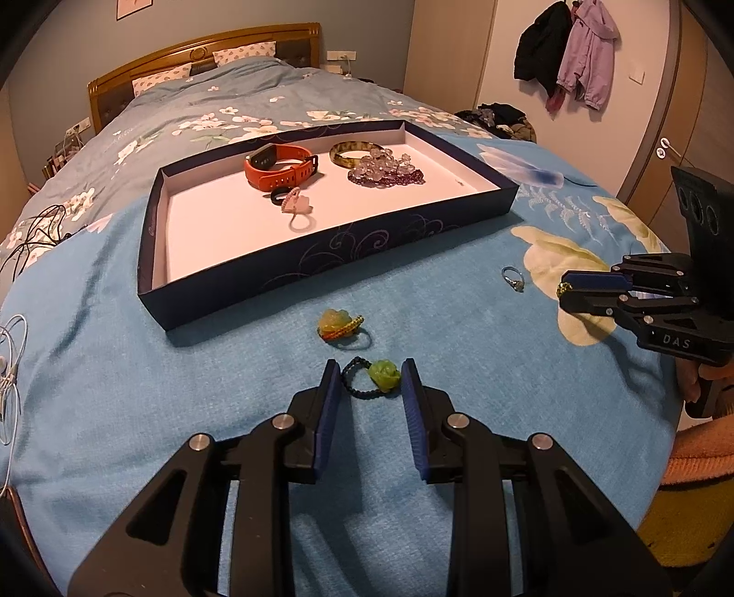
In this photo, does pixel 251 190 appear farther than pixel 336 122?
No

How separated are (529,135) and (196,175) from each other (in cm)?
177.2

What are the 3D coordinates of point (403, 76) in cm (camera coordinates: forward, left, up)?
(204.9, -31.6, 206.7)

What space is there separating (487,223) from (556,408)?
163mm

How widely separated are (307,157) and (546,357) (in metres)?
0.246

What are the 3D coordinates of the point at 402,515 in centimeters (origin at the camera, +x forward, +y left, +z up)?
(8.9, -1.3, -8.9)

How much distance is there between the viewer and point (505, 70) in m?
1.241

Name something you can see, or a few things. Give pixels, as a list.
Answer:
- green flower ring (374, 380)
- orange flower ring (338, 324)

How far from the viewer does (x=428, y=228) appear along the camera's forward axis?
0.638 feet

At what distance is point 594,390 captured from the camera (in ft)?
0.424

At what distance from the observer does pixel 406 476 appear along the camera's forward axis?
0.101 meters

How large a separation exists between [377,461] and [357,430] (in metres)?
0.016

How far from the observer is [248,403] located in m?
0.114

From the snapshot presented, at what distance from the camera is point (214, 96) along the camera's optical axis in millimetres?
861

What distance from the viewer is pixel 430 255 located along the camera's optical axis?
190 millimetres

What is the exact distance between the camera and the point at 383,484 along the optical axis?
3.85 inches

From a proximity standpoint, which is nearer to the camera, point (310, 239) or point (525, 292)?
point (310, 239)
